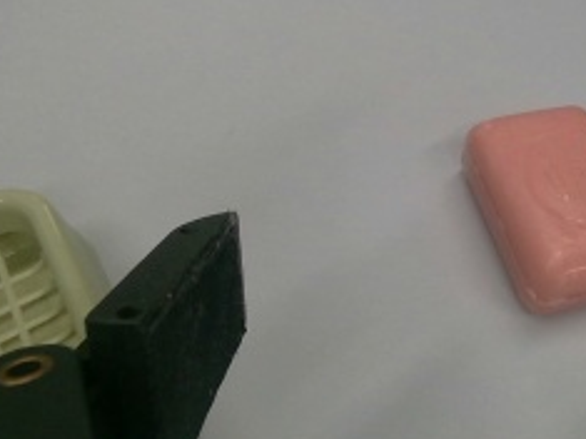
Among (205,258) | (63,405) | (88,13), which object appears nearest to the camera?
(63,405)

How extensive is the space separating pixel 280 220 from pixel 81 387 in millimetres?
157

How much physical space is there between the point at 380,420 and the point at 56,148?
7.08 inches

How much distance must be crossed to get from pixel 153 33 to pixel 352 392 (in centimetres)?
20.9

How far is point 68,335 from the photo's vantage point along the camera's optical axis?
0.601 feet

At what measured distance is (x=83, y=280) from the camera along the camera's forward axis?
7.05 inches

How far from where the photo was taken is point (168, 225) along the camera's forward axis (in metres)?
0.22

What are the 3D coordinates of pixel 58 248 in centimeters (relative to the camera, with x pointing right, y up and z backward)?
(-7.4, -0.9, -18.5)

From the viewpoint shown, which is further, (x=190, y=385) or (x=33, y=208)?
(x=33, y=208)

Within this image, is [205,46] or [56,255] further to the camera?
[205,46]

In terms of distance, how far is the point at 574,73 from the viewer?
249 mm

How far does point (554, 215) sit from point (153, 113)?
180 millimetres

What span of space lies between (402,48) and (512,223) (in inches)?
4.90

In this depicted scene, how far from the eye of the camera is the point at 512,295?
192 millimetres

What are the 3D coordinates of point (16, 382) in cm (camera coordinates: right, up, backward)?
(-3.2, -1.9, -6.8)

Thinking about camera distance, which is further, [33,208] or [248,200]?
[248,200]

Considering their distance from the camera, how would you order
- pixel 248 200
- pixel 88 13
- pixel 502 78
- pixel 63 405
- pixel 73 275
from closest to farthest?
pixel 63 405 → pixel 73 275 → pixel 248 200 → pixel 502 78 → pixel 88 13

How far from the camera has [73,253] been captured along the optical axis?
185 mm

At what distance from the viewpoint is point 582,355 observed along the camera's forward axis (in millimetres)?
176

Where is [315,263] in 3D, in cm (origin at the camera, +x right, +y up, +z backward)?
(0.9, -1.7, -20.8)

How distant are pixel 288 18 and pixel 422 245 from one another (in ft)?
0.49

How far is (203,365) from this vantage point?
84 millimetres

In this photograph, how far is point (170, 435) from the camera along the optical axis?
0.07 metres
